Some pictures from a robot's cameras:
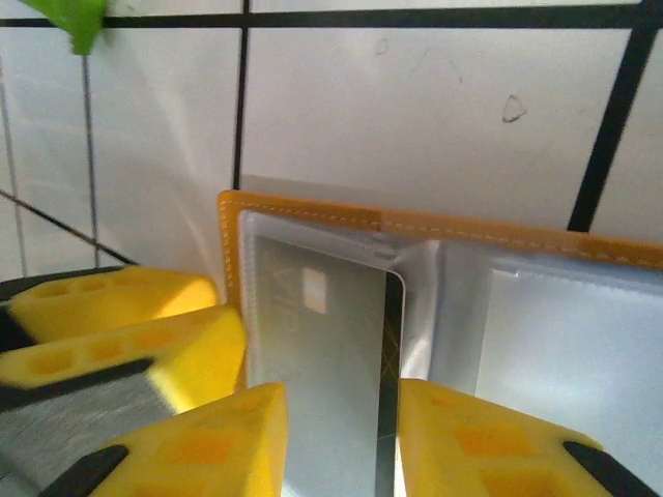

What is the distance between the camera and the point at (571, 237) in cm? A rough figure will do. About 8cm.
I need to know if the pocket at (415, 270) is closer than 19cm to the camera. Yep.
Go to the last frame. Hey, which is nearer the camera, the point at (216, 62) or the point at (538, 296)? The point at (538, 296).
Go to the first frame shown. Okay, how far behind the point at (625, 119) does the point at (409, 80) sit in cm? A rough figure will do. About 2cm.
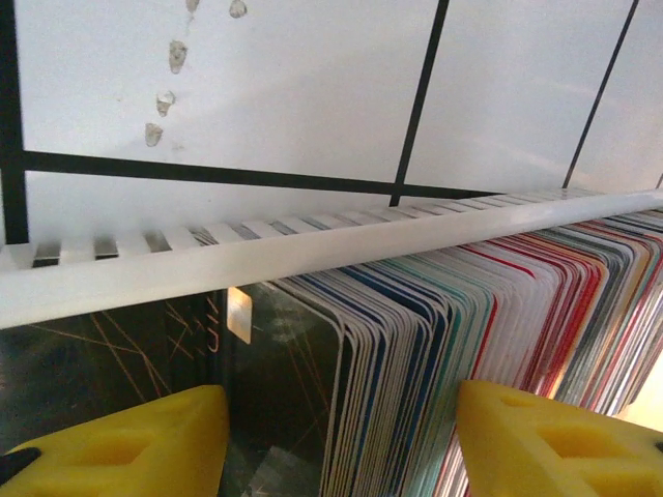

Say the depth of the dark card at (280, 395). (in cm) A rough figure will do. About 8cm.
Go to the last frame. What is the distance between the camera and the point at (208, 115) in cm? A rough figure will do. About 9cm.
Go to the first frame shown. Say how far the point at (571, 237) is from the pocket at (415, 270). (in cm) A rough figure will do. About 3cm.
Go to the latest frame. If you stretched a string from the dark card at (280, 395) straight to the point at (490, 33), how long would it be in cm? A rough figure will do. About 12cm.
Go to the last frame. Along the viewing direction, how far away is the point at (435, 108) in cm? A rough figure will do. About 13cm.
